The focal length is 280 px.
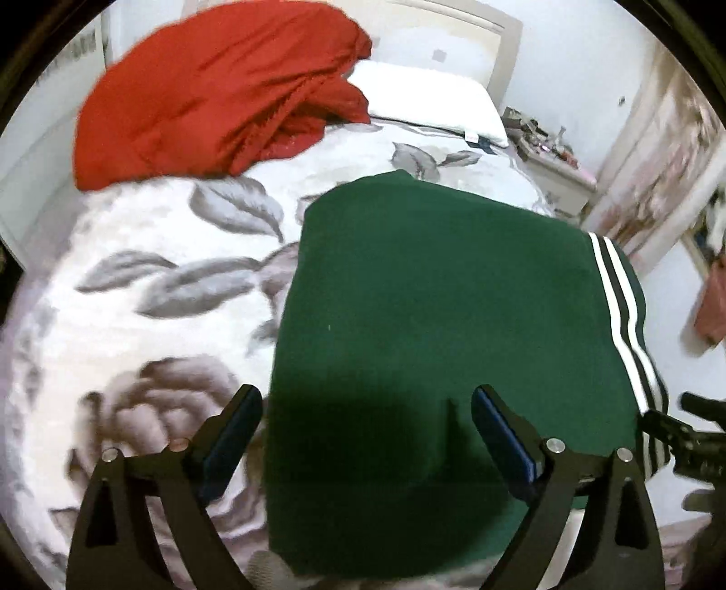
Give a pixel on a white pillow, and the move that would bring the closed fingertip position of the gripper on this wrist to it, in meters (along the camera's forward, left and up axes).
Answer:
(431, 100), offset (0.526, -0.209, 0.674)

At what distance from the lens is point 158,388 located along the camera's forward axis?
0.260 metres

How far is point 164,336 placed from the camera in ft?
0.965

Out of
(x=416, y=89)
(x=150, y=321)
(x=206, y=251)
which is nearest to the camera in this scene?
(x=150, y=321)

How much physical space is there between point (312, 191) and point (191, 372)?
1.179ft

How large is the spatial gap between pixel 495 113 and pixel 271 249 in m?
0.879

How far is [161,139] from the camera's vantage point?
40.4 centimetres

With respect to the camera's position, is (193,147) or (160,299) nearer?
(160,299)

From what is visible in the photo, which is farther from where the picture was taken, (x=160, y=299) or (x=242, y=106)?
(x=242, y=106)

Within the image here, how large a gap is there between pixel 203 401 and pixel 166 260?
0.237m

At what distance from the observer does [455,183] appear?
1.787ft

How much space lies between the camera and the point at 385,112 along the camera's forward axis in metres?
0.634

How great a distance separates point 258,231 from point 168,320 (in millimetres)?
194

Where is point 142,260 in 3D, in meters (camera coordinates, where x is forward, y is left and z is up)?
(0.344, 0.361, 0.080)

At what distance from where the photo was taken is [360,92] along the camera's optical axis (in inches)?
22.35

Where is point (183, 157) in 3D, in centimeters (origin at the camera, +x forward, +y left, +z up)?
(41.5, 36.4, 30.8)

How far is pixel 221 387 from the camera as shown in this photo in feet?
0.922

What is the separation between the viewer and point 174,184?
0.440m
